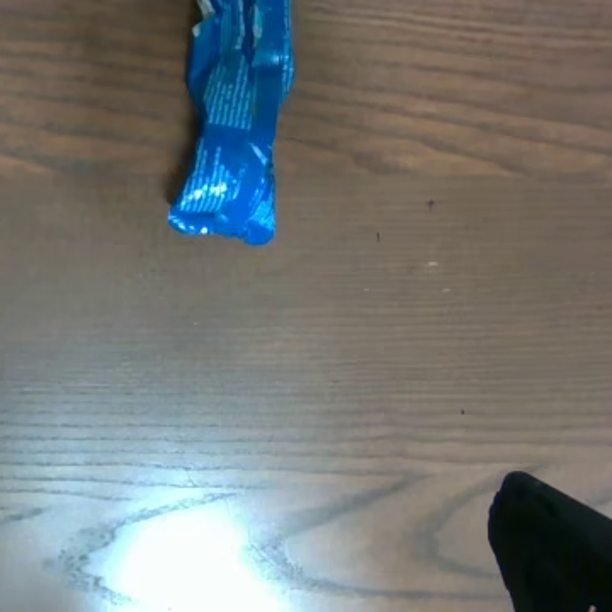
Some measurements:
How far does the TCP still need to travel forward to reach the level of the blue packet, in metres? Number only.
0.238
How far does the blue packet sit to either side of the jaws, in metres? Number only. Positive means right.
0.008
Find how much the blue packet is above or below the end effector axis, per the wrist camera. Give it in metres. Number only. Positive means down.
-0.067
